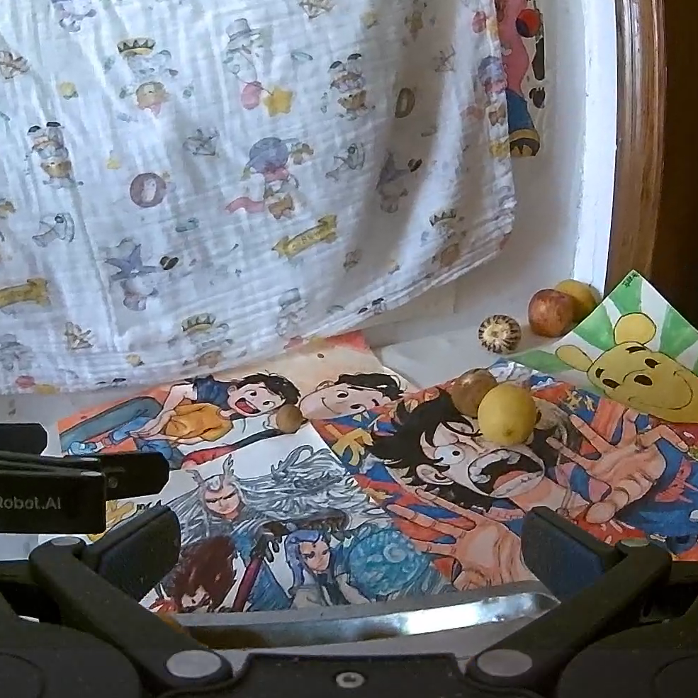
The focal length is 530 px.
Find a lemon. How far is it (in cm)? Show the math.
Location: (507, 411)
Edge pixels: (508, 383), (508, 445)
Span in pixels = 445 - 383 = 62 px
True span ≈ 5.6 cm
Distance from the camera = focal length · true span / span in pixels = 530 · 5.6 / 62 = 47.9 cm
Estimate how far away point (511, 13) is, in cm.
52.0
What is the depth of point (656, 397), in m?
0.531
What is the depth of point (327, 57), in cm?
45.2
